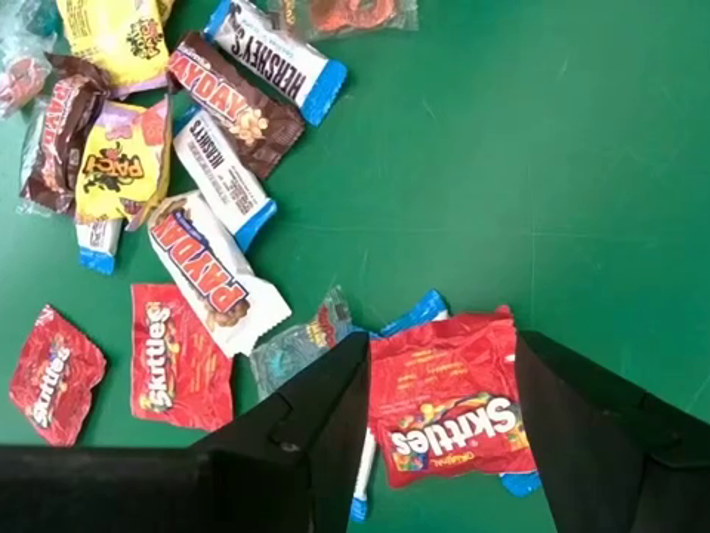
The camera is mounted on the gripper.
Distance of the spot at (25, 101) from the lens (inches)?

13.3 inches

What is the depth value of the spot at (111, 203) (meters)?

0.284 meters

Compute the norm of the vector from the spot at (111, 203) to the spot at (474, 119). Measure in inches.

8.2 inches

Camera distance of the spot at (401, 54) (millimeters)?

234 millimeters

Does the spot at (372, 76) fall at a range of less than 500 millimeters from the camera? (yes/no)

yes

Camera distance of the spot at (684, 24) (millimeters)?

184 millimeters

